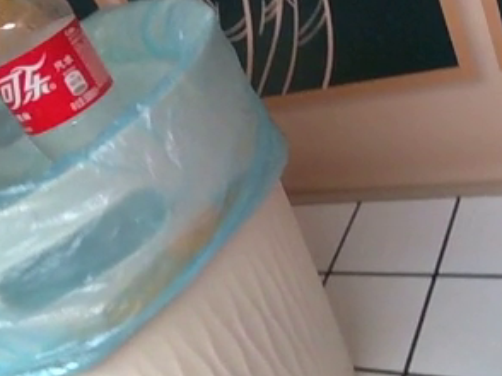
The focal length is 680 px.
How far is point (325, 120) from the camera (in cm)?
69.1
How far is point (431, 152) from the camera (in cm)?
65.7
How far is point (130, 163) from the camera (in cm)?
30.0
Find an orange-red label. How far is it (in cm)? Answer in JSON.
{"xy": [48, 84], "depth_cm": 36.4}
